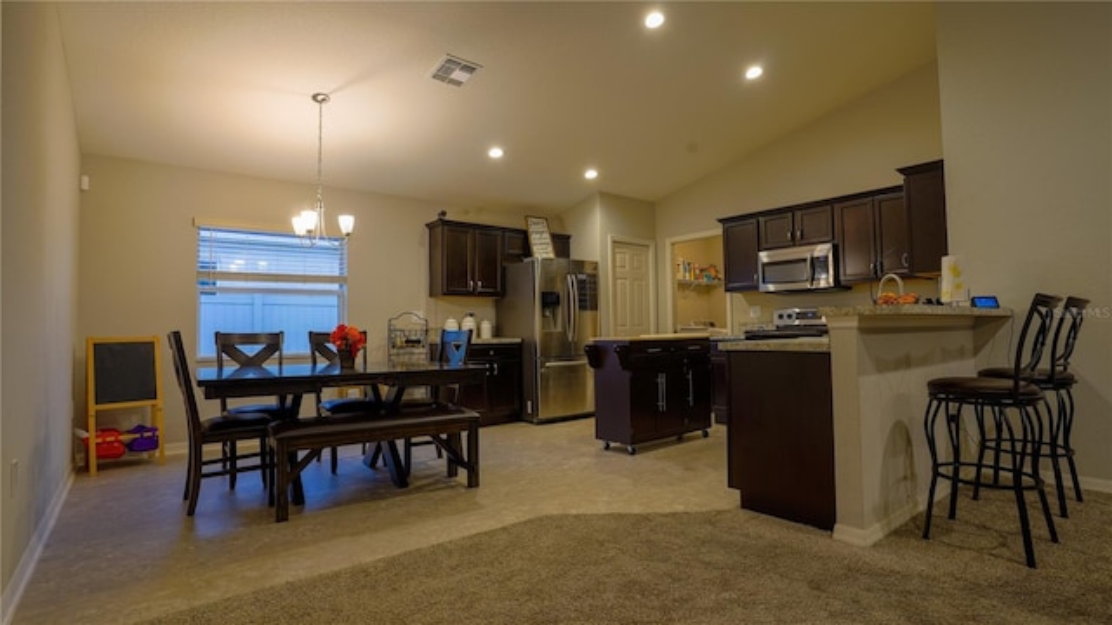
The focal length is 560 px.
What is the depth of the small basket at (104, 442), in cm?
412.5
